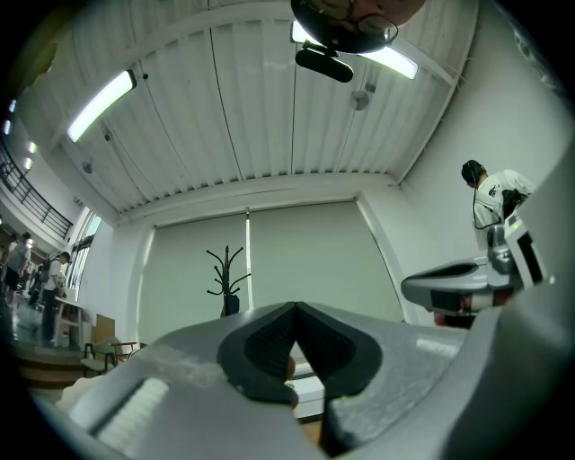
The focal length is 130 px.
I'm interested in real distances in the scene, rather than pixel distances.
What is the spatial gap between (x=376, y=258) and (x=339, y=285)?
66.7 cm

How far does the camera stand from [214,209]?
5.917 ft

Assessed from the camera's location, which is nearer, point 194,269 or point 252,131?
point 252,131

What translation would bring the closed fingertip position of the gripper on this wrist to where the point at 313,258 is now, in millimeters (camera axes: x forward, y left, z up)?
(1494, -272, -266)

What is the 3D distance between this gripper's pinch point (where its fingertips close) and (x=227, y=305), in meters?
0.969

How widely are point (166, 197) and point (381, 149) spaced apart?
341.9 cm

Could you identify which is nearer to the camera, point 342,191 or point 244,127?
point 244,127

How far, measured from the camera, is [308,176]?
74.82 inches

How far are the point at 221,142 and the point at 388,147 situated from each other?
2.310 meters

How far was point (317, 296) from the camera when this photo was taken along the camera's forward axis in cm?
138.7

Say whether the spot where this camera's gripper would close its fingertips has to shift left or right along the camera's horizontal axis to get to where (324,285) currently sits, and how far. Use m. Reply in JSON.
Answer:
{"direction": "right", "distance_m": 0.385}

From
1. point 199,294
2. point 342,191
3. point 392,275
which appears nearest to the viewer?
point 199,294

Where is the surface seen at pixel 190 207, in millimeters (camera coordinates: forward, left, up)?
(1727, 1473, 353)

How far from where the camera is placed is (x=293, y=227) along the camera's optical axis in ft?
5.929

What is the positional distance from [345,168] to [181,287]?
2.826m

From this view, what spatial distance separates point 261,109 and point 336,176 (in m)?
1.359

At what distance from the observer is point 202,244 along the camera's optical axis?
1641mm

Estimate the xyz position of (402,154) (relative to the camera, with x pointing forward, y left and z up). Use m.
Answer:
(1.689, -1.864, 1.296)

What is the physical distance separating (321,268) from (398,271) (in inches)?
38.65

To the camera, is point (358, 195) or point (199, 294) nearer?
point (199, 294)

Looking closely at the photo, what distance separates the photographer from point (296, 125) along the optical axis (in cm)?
128.0

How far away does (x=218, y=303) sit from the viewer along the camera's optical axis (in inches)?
51.21

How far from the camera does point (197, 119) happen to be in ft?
3.227

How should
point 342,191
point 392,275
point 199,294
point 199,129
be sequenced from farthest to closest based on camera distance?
point 342,191 > point 392,275 > point 199,294 > point 199,129

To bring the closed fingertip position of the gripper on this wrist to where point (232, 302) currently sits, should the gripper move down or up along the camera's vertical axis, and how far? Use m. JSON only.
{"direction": "down", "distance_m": 0.448}

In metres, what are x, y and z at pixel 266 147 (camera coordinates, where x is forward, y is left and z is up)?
(1.466, 0.282, 1.012)

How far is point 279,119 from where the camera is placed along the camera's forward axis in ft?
3.923
